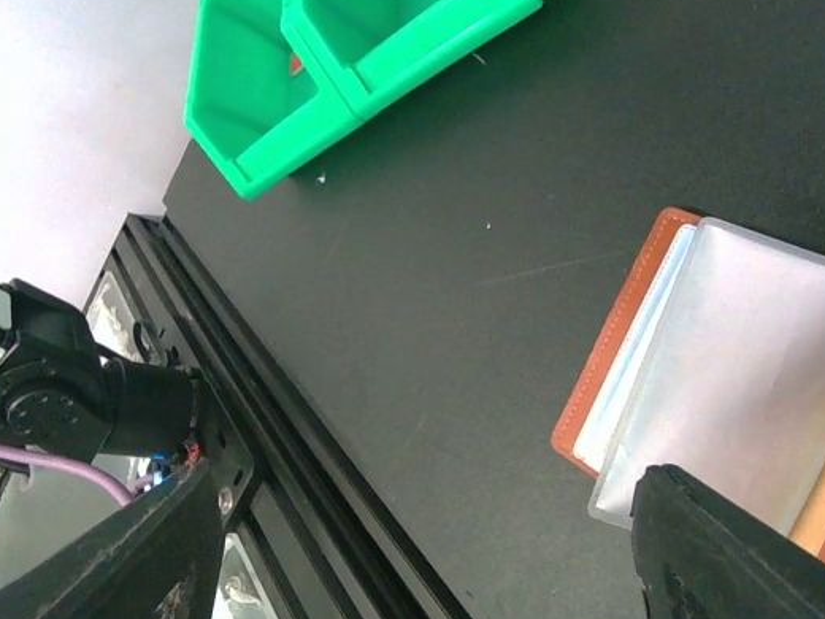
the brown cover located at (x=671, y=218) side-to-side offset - right: 9.4 cm
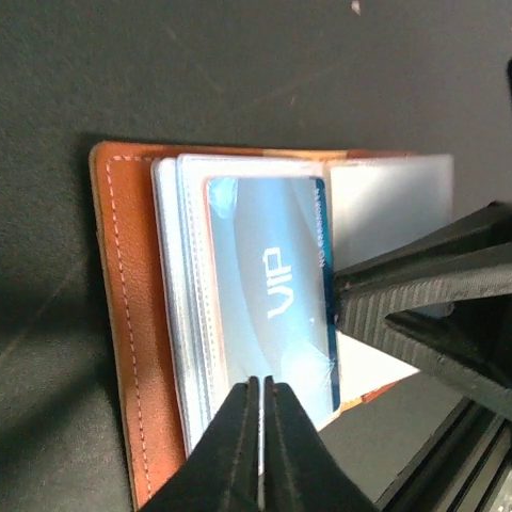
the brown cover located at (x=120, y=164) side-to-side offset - left: 3.5 cm
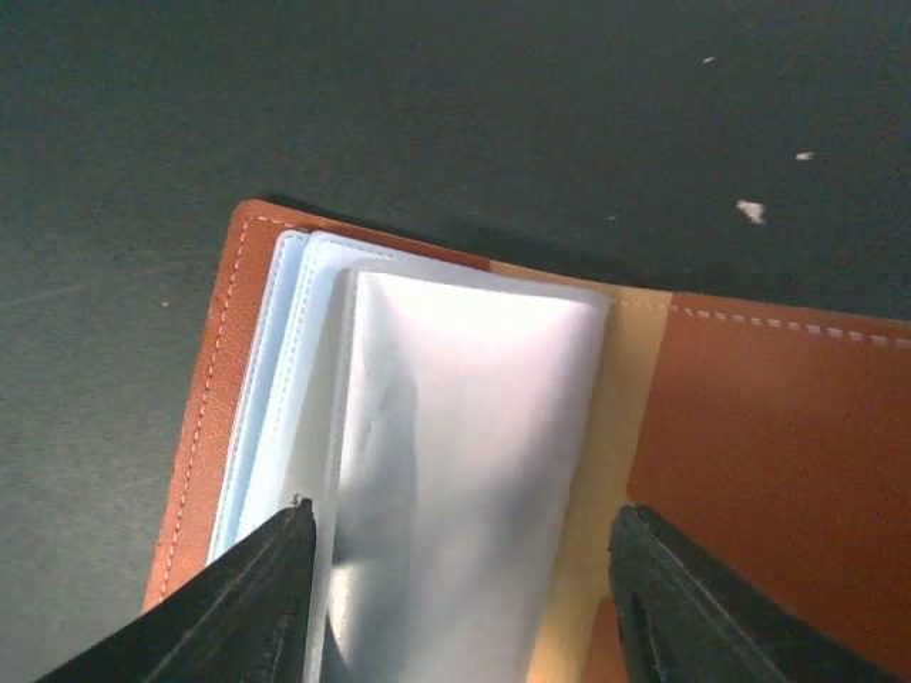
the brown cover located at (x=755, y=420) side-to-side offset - right: 4.7 cm
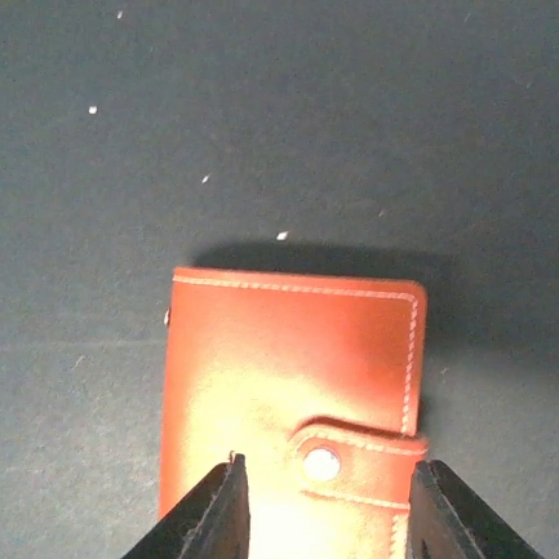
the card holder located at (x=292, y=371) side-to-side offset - left: 1.0 cm
